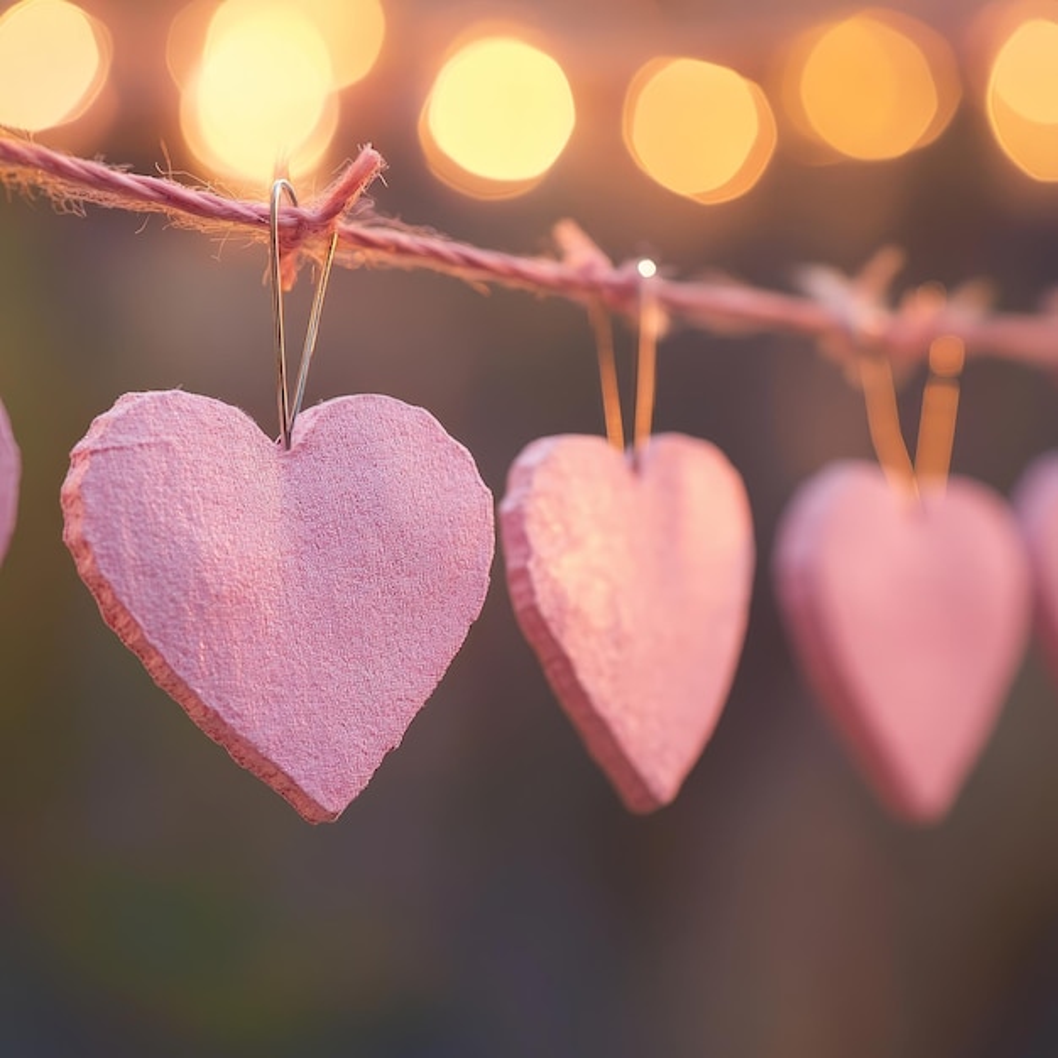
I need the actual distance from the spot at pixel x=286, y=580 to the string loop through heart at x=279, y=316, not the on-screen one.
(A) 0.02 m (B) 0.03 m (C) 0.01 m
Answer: B
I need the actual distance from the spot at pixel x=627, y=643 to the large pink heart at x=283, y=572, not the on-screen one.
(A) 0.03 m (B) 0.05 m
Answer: B
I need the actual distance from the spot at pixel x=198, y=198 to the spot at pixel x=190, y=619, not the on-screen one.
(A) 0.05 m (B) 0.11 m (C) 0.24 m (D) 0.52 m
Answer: A
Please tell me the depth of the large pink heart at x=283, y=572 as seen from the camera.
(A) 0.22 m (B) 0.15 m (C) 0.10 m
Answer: A
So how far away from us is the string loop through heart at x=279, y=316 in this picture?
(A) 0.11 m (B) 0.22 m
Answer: B
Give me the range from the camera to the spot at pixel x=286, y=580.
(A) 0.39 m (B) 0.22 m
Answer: B
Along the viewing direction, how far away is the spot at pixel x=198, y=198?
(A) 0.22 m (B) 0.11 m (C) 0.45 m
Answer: A
